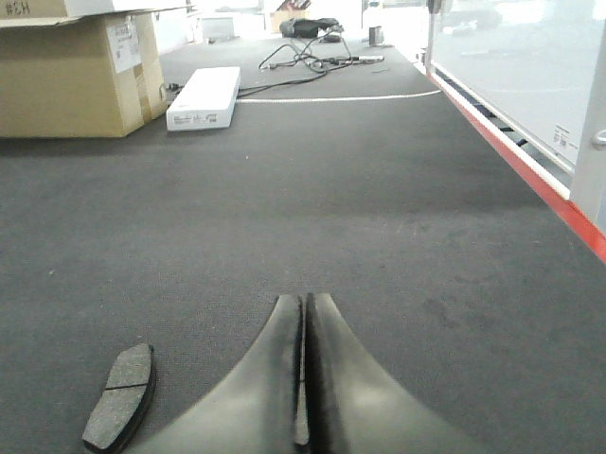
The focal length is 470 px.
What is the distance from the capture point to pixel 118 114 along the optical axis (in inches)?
39.95

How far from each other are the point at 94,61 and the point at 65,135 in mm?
192

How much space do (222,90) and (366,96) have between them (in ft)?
1.31

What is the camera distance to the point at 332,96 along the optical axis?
1.34 metres

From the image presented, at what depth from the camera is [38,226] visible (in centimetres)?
65.4

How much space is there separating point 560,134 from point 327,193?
36.0 cm

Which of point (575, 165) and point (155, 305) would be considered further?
point (575, 165)

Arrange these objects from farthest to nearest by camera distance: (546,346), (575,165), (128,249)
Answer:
1. (575,165)
2. (128,249)
3. (546,346)

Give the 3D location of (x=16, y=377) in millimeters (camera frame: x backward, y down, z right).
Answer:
(-393, 138, -239)

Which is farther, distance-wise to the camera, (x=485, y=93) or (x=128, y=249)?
(x=485, y=93)

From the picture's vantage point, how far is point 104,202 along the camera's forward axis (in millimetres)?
719

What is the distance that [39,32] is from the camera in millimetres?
947

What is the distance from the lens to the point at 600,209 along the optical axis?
2.024 feet

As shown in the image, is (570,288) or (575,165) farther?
(575,165)

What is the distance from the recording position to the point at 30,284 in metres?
0.52

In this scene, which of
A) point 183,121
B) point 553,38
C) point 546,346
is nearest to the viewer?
point 546,346

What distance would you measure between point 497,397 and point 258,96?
1187 mm

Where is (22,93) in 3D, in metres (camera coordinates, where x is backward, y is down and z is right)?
(-1.015, -0.260, -0.606)

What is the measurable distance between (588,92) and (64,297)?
684 mm

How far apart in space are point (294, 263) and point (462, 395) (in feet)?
0.77

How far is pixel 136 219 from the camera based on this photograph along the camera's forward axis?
25.90 inches

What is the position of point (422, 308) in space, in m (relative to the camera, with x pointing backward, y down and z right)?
(-0.445, 0.091, 0.114)

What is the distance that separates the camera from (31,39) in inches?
37.60
